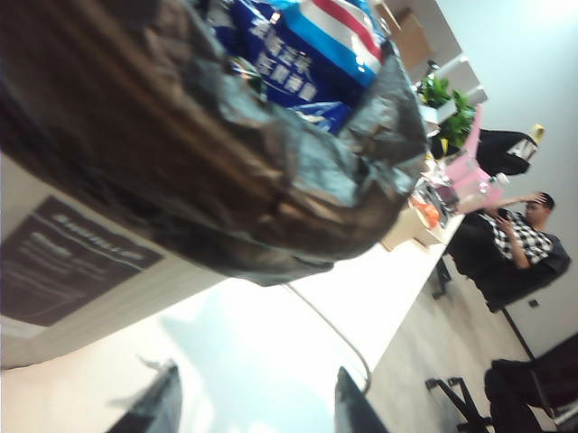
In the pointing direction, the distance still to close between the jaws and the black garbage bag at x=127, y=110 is 2.4 cm.
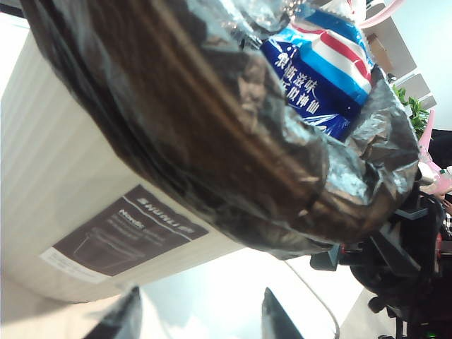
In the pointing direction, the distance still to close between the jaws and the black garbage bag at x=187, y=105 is 2.6 cm.
